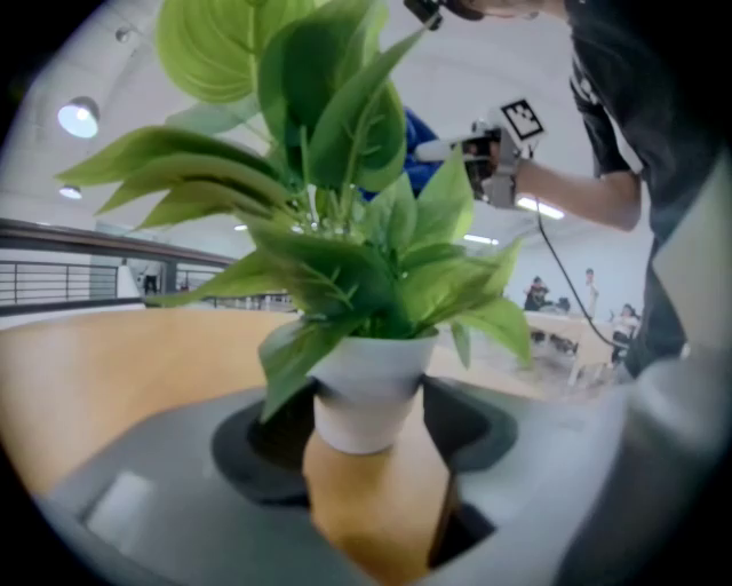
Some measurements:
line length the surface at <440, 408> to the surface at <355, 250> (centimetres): 8
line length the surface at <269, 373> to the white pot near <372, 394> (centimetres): 6
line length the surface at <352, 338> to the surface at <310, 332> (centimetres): 2
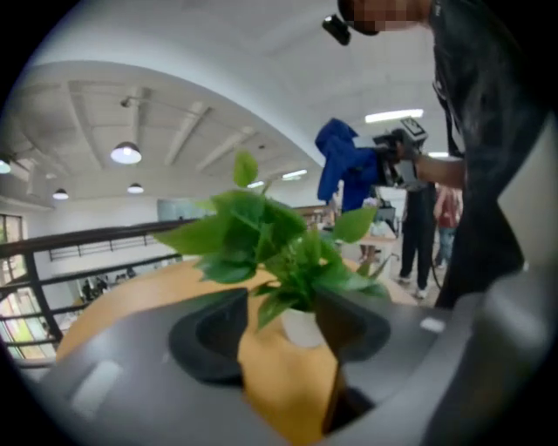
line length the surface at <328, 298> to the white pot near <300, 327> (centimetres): 15
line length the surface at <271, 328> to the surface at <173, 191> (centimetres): 525
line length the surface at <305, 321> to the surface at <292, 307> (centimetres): 3
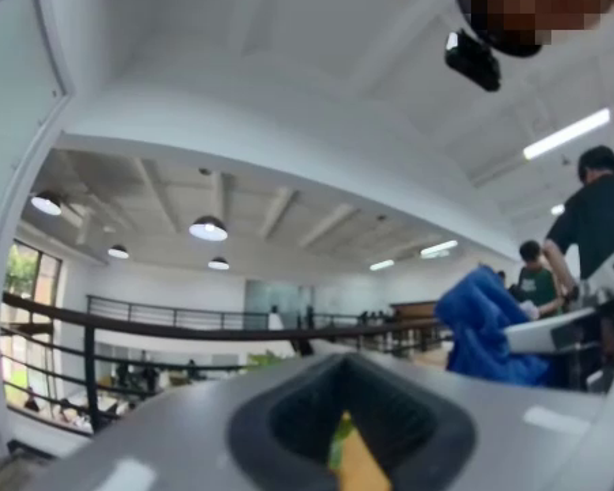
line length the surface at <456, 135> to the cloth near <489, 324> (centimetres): 334
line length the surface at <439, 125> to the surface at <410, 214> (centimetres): 154
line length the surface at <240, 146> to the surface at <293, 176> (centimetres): 47
